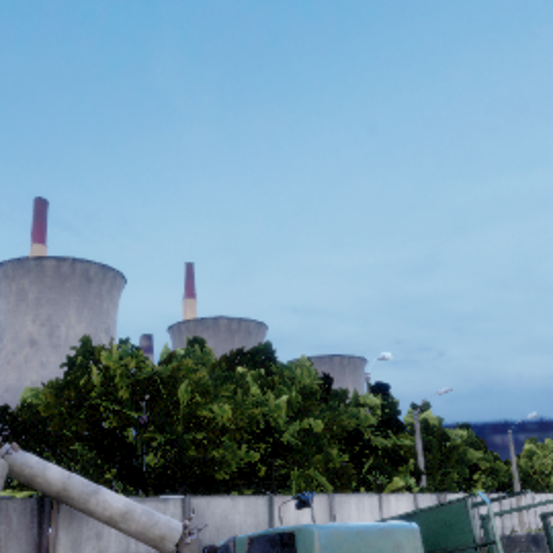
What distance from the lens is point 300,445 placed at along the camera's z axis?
18306 mm

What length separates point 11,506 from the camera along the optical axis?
863 cm

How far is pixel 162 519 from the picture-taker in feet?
30.7

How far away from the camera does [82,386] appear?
576 inches

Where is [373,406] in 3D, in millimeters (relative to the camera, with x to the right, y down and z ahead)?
(3622, 5237, 25544)

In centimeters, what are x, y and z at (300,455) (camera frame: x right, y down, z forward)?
(57, 515, 1815)

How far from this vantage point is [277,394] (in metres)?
18.6

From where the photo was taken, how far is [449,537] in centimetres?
943

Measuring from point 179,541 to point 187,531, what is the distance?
19cm

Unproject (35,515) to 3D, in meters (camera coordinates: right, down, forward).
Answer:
(-3.50, 3.50, 8.93)

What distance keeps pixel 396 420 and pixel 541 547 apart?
1312cm

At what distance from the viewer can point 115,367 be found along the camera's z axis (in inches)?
555

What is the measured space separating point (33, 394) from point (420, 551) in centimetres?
1068

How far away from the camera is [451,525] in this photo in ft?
30.9

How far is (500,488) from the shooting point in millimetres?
73262
